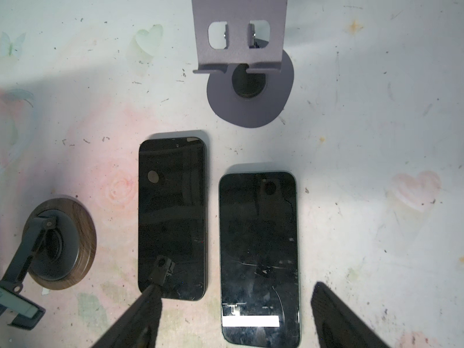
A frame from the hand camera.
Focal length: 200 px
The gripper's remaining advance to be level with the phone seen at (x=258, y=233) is 0.08 metres.
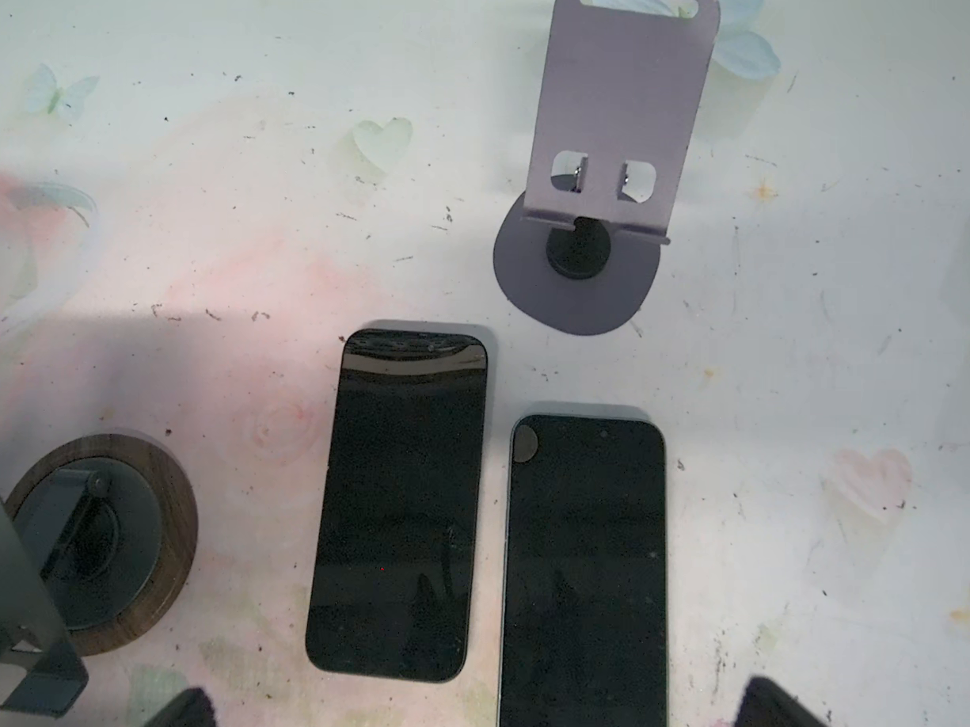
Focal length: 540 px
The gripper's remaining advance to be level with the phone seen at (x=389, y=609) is 0.11 metres.
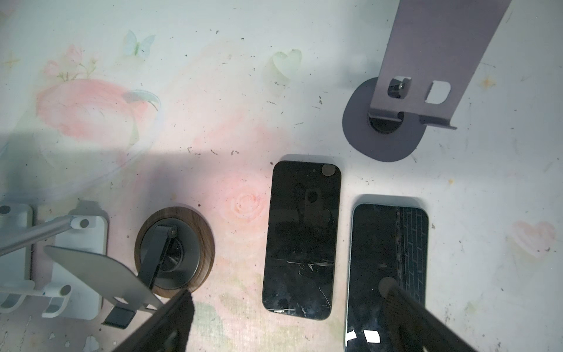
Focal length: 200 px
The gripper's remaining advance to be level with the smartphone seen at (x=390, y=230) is 0.10 metres.
